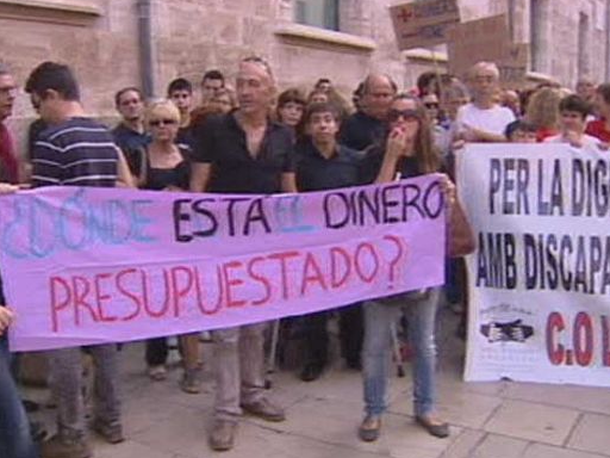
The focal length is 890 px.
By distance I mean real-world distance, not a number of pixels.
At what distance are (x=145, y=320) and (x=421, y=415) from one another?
142cm

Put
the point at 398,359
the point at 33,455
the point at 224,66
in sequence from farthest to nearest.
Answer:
the point at 224,66
the point at 398,359
the point at 33,455

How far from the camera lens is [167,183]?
4.89 meters

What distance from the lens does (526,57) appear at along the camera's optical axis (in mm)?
9291

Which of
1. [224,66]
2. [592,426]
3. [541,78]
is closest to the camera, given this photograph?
[592,426]

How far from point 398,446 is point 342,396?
742mm

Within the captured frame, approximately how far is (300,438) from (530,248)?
171 centimetres

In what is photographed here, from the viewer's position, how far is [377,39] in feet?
36.8

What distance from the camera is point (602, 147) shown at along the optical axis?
492 centimetres

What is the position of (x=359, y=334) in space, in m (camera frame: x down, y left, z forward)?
(0.63, -0.33, 5.32)

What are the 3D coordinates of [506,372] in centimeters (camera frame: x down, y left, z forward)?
(82, -115, 502)

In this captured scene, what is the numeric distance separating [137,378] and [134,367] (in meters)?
0.21

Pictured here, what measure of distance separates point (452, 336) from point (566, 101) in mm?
1741

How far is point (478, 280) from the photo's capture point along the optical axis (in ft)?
16.6

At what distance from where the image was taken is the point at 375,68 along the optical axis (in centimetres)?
1133

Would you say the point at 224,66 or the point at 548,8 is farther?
the point at 548,8

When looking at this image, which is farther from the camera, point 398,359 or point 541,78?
point 541,78

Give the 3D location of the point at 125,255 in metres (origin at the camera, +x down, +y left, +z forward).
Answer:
(0.12, 0.80, 3.99)

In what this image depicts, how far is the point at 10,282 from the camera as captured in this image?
3.63m

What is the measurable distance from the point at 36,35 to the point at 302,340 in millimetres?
2991

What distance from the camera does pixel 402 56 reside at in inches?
471

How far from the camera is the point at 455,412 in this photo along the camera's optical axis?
4.58 meters
